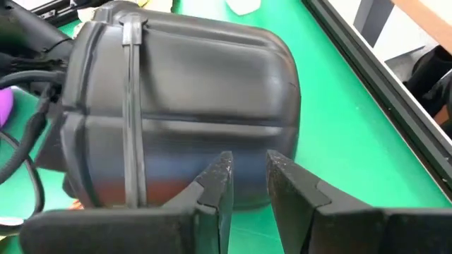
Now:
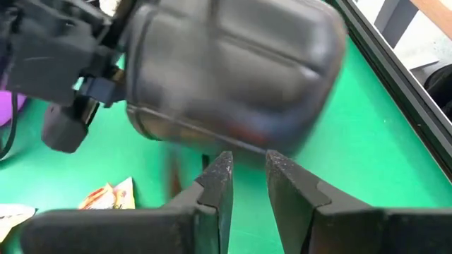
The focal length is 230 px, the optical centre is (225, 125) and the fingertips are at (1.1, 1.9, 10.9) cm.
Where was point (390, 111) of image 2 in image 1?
[362, 96]
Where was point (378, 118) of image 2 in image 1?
[351, 105]
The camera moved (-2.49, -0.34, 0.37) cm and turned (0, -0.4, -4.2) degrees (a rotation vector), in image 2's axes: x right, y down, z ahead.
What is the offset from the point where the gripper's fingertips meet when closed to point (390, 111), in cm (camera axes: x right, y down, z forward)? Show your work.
Match in image 1: (362, 96)
Lens distortion: small
With the camera's turn undone = (362, 96) rotated by (0, 0.4, 4.2) degrees = (366, 106)
Shift in x = 366 − 390 = -24 px
Pixels from centre = 366 − 225 = 141 px
Depth = (focal length × move right − pixels from centre × move ahead) / shift = (230 × (-2.49) − 141 × 0.37) / (-24) = (-572.7 − 52.17) / (-24) = -624.87 / (-24) = 26.0 cm
Right of the camera ≈ 18.9 cm
Down from the camera ≈ -1.7 cm
From the fingertips = (right, down, depth) − fingertips = (18.9, -1.7, 26.0) − (1.1, 1.9, 10.9) = (17.8, -3.6, 15.1) cm
Would the fingertips close on that exact spot? no
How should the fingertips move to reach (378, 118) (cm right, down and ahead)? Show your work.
Match in image 1: (351, 105)
Lens distortion: small
With the camera's turn undone = (351, 105) rotated by (0, 0.4, 4.2) degrees = (354, 114)
Shift in x = 354 − 378 = -24 px
Pixels from centre = 354 − 225 = 129 px
Depth = (focal length × move right − pixels from centre × move ahead) / shift = (230 × (-2.49) − 129 × 0.37) / (-24) = (-572.7 − 47.73) / (-24) = -620.43 / (-24) = 25.9 cm
Right of the camera ≈ 17.5 cm
Down from the camera ≈ -0.8 cm
From the fingertips = (right, down, depth) − fingertips = (17.5, -0.8, 25.9) − (1.1, 1.9, 10.9) = (16.4, -2.7, 15.0) cm
Would the fingertips close on that exact spot? no
